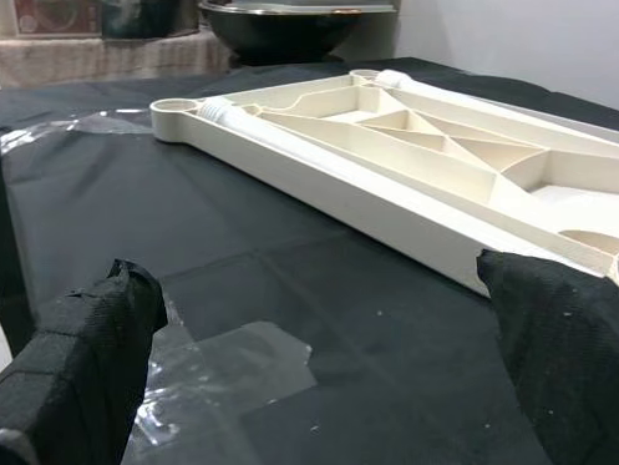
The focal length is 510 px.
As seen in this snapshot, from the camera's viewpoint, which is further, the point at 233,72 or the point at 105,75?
the point at 105,75

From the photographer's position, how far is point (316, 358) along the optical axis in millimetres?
277

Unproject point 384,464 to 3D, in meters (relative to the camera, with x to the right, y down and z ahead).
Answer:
(0.032, 0.099, 0.219)

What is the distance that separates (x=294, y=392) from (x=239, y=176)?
0.925 ft

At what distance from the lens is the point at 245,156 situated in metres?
0.489

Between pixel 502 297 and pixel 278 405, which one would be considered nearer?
pixel 502 297

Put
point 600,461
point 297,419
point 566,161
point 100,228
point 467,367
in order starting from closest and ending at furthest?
point 600,461 → point 297,419 → point 467,367 → point 100,228 → point 566,161

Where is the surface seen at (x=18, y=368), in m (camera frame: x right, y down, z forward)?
(-0.038, 0.018, 0.065)

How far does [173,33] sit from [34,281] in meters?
1.113

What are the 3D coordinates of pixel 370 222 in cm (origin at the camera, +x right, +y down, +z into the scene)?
(4.8, -0.8, 39.1)

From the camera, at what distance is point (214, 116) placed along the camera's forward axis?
53.3 centimetres

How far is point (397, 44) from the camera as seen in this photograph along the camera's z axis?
1152 mm

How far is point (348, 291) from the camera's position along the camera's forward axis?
13.23 inches

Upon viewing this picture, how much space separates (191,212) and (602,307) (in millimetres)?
375

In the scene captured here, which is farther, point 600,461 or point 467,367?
point 467,367

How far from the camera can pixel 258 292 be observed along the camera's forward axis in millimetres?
329

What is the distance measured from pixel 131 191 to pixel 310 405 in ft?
0.943

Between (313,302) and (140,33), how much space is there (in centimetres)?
110.3

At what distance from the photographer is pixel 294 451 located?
22.3 centimetres

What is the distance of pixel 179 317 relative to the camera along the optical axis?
0.301 meters

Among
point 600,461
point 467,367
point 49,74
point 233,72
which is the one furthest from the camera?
point 49,74

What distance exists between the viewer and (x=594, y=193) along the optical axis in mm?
492

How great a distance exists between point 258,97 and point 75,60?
0.734 m
